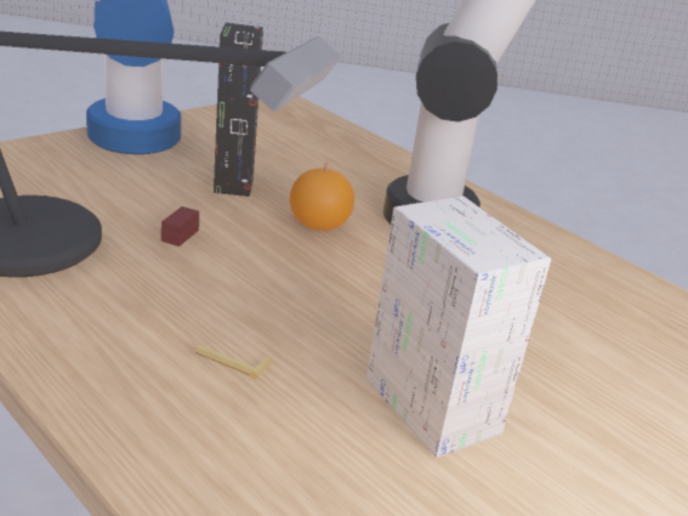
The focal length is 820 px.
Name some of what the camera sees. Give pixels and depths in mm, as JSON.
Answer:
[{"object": "block", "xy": [180, 226], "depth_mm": 777}, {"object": "box", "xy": [237, 114], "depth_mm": 851}, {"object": "hex key", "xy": [234, 362], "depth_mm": 635}]

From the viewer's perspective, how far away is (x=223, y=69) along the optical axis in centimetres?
82.7

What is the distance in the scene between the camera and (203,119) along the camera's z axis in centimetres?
107.8

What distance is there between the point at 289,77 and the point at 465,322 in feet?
0.663

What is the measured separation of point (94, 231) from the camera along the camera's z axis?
2.494 feet

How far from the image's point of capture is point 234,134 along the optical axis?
0.861 metres

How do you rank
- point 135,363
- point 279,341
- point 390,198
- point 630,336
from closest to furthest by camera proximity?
point 135,363
point 279,341
point 630,336
point 390,198

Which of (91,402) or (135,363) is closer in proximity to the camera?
(91,402)

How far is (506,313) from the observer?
0.535 metres

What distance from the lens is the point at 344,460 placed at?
565mm

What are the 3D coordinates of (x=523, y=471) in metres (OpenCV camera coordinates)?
(0.127, 0.151, 0.575)

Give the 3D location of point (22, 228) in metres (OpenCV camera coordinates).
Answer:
(-0.291, -0.026, 0.749)

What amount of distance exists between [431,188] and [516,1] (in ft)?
0.668

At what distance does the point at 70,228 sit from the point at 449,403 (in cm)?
40.4

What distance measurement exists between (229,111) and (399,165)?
259mm

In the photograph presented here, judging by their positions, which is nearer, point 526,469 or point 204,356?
point 526,469

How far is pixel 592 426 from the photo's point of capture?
24.66 inches

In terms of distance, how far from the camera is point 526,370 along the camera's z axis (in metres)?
0.679
